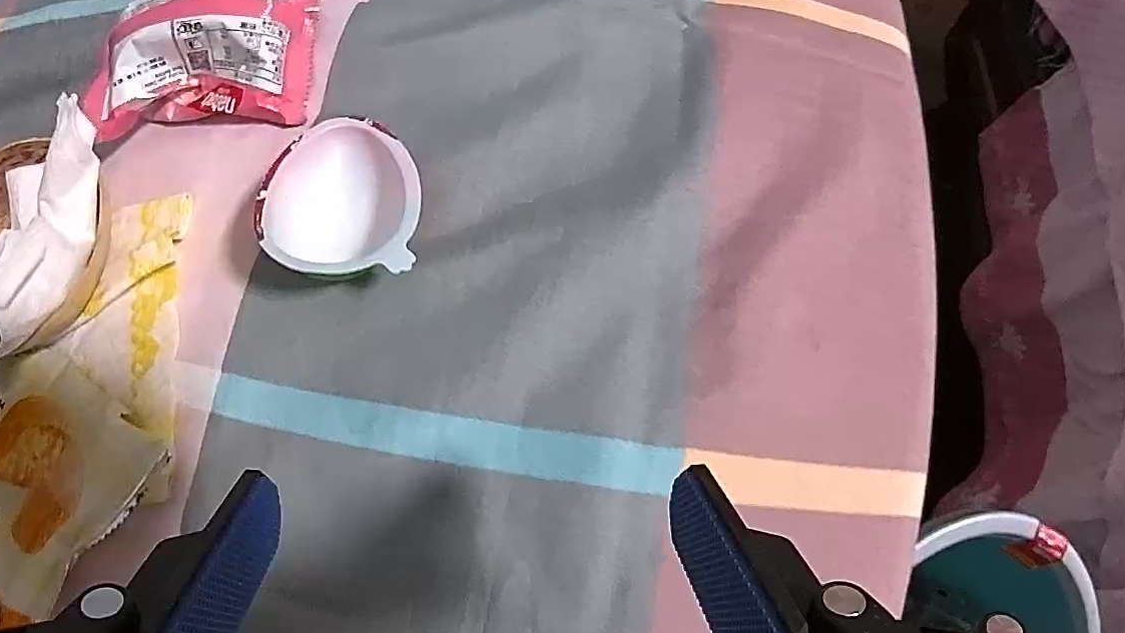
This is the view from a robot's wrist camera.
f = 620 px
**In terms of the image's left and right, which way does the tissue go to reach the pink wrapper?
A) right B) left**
A

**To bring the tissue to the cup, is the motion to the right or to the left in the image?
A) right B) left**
A

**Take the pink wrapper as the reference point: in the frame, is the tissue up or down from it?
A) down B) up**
A

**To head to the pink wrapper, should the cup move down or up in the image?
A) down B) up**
B

